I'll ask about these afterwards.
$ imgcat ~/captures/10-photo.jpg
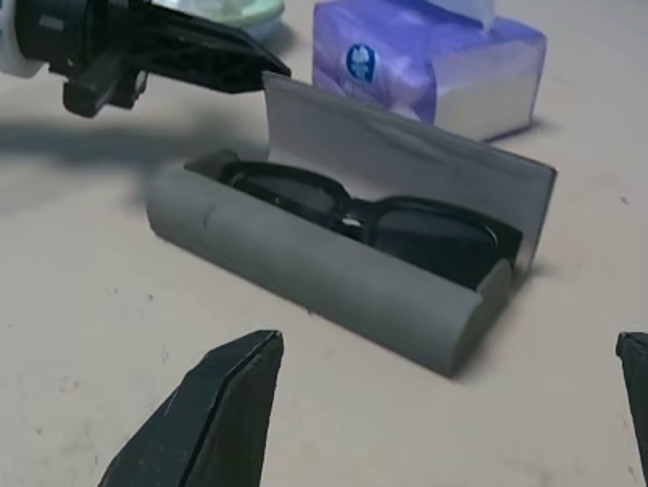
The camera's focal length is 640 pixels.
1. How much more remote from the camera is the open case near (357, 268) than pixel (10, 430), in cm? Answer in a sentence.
My estimate is 4.1 cm.
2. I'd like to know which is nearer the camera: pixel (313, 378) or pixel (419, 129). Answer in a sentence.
I'd say pixel (313, 378).
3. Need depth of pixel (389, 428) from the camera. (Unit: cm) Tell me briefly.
20.5 cm.
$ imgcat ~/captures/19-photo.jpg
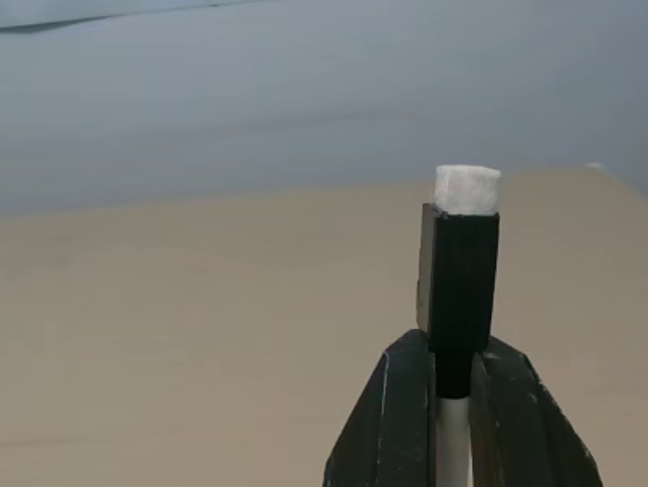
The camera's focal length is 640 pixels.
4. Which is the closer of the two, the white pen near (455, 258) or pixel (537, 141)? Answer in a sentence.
The white pen near (455, 258) is closer to the camera.
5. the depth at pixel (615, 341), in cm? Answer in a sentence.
It's 49.7 cm away.
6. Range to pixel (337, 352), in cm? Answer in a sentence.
Pixel (337, 352) sits about 54.2 cm away.
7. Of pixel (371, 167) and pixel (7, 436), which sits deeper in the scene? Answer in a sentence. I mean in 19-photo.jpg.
That would be pixel (371, 167).
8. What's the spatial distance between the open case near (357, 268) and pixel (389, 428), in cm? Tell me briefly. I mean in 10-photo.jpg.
Close to 6.2 cm.
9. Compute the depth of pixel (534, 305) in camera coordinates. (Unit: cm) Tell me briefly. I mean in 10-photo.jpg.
Looks like 26.4 cm.
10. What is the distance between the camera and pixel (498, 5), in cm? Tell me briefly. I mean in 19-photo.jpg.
Around 125.1 cm.
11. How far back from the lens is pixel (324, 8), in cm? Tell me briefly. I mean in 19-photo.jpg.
Depth: 126.3 cm.
